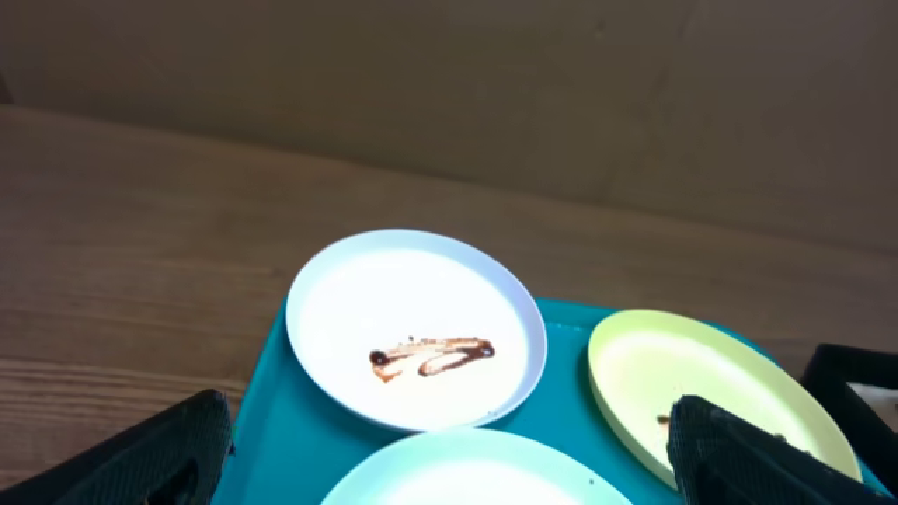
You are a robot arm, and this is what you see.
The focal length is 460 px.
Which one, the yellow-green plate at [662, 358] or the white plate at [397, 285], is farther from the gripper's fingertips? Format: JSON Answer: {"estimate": "yellow-green plate"}
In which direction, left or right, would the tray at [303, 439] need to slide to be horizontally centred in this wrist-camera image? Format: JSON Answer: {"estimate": "right"}
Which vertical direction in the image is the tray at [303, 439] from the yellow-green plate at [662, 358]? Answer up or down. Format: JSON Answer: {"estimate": "down"}
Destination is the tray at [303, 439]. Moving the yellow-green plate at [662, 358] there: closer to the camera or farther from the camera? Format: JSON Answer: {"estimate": "closer"}
